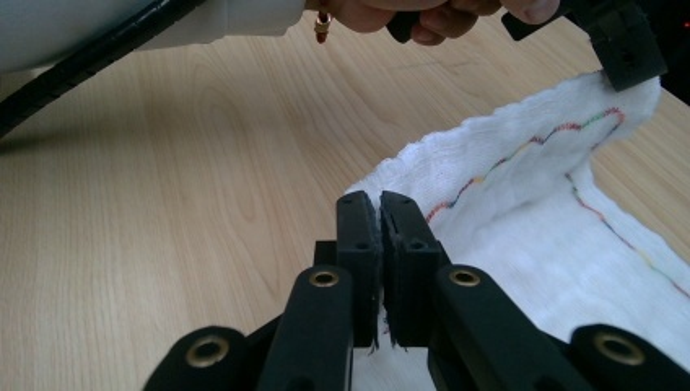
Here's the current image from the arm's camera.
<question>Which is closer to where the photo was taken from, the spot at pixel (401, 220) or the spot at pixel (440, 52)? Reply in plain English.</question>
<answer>The spot at pixel (401, 220) is nearer the lens.</answer>
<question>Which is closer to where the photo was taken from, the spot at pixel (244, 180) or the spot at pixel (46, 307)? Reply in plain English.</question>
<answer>The spot at pixel (46, 307) is nearer the lens.</answer>
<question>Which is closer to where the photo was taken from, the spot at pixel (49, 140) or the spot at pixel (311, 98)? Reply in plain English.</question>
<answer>The spot at pixel (49, 140) is nearer the lens.</answer>
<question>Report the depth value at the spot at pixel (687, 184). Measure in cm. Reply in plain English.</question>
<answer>It's about 30 centimeters away.</answer>
